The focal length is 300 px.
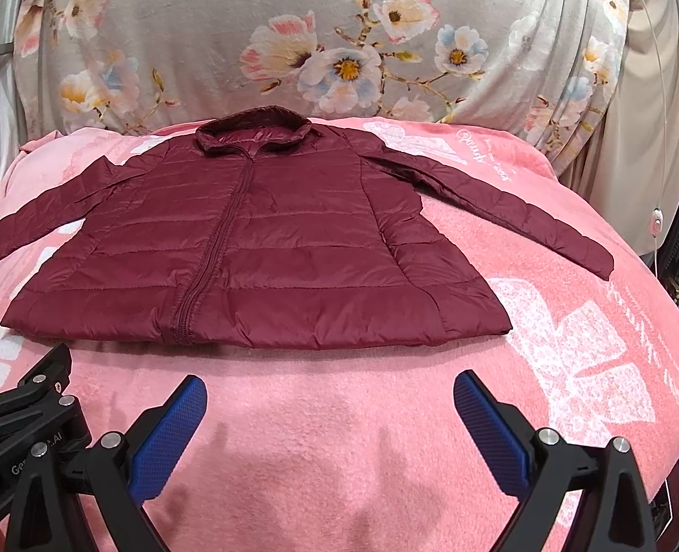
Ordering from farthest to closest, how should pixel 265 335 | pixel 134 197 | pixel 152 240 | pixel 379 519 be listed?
pixel 134 197
pixel 152 240
pixel 265 335
pixel 379 519

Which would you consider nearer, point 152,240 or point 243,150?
point 152,240

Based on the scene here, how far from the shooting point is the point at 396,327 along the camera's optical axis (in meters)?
0.22

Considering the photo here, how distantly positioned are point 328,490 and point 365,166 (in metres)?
0.47

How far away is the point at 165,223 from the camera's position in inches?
12.49

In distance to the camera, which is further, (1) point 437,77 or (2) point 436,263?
(1) point 437,77

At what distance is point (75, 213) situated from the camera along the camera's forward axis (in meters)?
0.35

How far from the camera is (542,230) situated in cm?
41.2

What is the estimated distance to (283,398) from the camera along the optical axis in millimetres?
198

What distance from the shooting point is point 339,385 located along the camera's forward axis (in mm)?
210

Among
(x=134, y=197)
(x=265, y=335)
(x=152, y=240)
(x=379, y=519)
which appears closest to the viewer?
(x=379, y=519)

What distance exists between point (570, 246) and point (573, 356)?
23.6 centimetres

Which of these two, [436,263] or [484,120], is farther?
[484,120]

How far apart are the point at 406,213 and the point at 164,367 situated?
311mm

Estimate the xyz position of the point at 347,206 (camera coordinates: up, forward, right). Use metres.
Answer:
(0.087, 0.373, 0.011)

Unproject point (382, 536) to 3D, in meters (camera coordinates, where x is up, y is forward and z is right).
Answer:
(-0.154, 0.129, 0.028)

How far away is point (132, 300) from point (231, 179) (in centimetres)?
28.9

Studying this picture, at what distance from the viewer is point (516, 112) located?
702mm

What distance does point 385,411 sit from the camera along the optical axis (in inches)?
7.76

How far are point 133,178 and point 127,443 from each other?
54.5 cm

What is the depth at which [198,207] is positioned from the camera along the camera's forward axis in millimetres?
350

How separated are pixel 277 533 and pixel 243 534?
0.02 metres

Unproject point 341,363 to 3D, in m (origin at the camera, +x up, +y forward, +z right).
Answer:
(-0.067, 0.225, 0.002)
